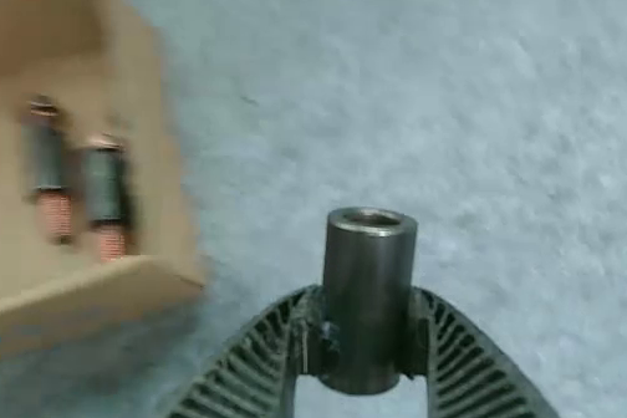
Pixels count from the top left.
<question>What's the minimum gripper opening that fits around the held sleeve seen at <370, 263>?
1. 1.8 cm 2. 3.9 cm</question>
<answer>1</answer>
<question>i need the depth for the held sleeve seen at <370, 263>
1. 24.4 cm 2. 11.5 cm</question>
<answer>2</answer>
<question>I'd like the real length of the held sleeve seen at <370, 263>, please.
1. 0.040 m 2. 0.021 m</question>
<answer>1</answer>
